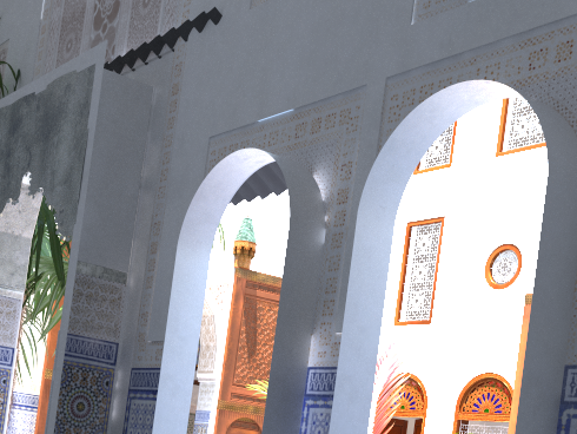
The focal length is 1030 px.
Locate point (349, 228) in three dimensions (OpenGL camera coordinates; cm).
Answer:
(19, -4, -330)

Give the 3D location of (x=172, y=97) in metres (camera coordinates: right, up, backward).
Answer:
(-0.48, 0.48, -4.40)

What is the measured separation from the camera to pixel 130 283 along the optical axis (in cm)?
435

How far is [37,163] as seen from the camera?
4.65 metres

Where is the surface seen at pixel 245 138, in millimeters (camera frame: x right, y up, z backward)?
(-160, 276, -3897)

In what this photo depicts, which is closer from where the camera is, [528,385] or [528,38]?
[528,385]

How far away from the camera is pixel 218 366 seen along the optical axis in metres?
8.66

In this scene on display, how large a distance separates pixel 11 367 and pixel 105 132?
4.74ft

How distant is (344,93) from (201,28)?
1022mm

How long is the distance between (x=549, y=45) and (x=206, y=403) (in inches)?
246

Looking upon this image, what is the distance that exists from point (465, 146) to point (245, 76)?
5917 millimetres

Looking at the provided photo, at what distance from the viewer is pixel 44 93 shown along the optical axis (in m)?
4.75

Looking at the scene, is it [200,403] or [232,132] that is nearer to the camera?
[232,132]

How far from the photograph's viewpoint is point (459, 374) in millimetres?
8946

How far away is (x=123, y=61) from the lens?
481cm

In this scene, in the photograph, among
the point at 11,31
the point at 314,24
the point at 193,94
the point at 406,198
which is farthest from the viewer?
the point at 406,198

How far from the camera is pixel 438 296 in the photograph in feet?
30.8

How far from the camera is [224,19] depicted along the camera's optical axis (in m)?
4.20

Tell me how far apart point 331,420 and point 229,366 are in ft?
18.9

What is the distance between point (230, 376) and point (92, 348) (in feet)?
14.7

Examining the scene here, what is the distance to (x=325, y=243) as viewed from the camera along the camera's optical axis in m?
3.38

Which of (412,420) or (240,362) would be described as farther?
(412,420)

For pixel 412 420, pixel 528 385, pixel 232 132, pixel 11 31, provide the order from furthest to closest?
1. pixel 412 420
2. pixel 11 31
3. pixel 232 132
4. pixel 528 385
